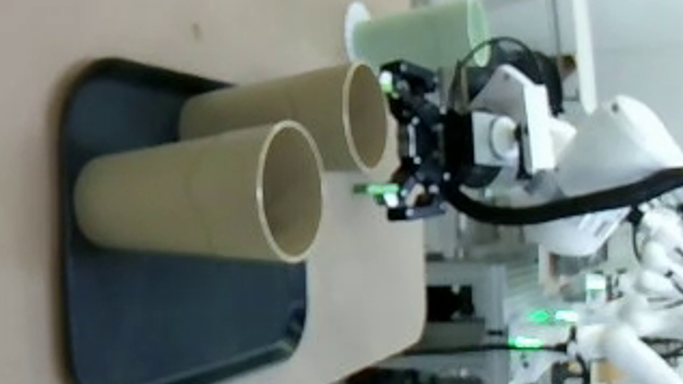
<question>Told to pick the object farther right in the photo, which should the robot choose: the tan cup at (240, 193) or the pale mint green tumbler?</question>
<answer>the pale mint green tumbler</answer>
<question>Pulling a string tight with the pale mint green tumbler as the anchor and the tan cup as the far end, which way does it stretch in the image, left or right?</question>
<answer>left</answer>
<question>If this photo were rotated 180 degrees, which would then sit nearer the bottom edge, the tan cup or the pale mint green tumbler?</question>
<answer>the pale mint green tumbler</answer>
